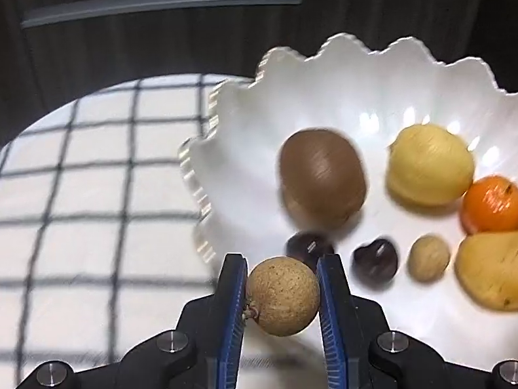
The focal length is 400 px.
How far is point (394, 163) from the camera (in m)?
0.260
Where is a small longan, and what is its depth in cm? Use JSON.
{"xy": [427, 256], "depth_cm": 22.0}
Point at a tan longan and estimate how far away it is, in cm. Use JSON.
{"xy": [283, 294], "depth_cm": 10.6}
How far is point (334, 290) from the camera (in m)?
0.098
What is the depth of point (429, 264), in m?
0.219
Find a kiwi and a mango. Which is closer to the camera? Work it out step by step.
Kiwi: at (325, 178), depth ≈ 23.2 cm
Mango: at (511, 269), depth ≈ 19.9 cm
Comparison: 19.9 < 23.2
Closer: mango
